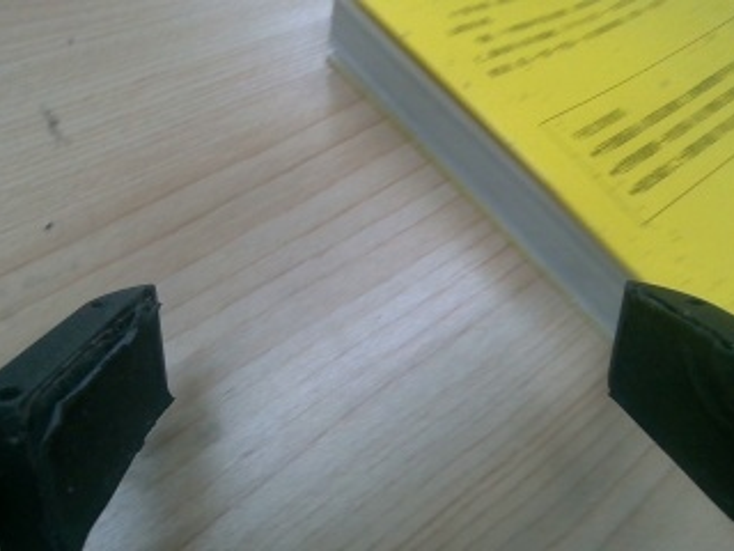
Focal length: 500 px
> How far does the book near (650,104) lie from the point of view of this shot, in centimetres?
13.8 centimetres or so.
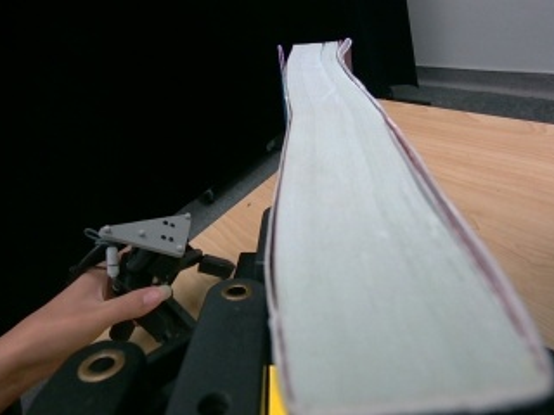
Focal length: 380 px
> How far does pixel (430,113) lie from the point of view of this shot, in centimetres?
54.4 centimetres or so.
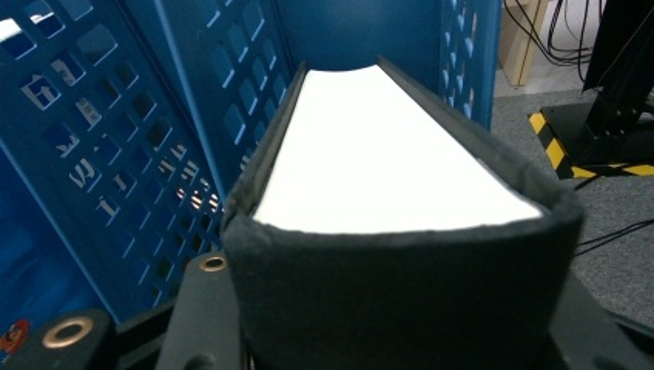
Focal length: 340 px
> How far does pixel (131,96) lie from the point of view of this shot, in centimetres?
18.0 centimetres or so.
